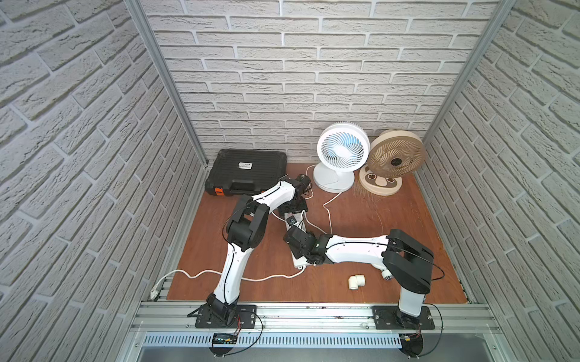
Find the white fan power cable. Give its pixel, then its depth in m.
(327, 201), 1.052 m
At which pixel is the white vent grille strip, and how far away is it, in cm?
(200, 341), 71.2 cm
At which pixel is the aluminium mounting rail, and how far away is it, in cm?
(291, 319), 77.7 cm
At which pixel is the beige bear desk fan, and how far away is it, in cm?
(394, 156), 92.1 cm
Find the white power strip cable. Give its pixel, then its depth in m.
(153, 293), 0.826 m
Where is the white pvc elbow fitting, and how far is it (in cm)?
(354, 281), 80.9 cm
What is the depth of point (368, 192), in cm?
110.6
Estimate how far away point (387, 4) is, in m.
0.72
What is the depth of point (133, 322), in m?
0.75
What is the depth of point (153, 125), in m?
0.82
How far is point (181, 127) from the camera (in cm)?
103.5
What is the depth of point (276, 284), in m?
0.82
